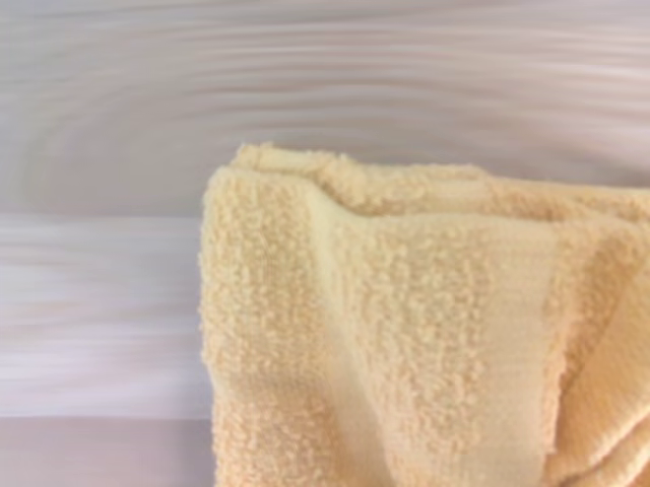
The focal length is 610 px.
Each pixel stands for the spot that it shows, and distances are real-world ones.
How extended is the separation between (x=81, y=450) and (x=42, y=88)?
3.67 inches

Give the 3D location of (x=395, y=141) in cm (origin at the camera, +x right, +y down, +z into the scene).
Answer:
(1.6, -2.7, 15.8)

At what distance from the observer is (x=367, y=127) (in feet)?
0.52

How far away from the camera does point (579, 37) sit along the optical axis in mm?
160

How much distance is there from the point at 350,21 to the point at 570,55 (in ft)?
0.19

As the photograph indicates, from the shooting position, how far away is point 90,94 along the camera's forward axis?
15.7cm

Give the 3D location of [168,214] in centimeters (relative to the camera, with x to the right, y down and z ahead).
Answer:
(-4.3, -0.8, 15.7)

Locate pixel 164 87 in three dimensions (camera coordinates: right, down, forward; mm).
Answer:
(-44, -41, 157)

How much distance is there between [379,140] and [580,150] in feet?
0.17

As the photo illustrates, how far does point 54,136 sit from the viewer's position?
15.7cm

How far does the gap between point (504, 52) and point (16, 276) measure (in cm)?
13.8

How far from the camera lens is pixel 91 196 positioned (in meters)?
0.16

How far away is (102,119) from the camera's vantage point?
0.16m

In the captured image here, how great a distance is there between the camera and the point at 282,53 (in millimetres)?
158

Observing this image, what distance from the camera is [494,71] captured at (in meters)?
0.16

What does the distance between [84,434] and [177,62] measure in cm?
9.8

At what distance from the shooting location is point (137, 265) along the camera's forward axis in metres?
0.16
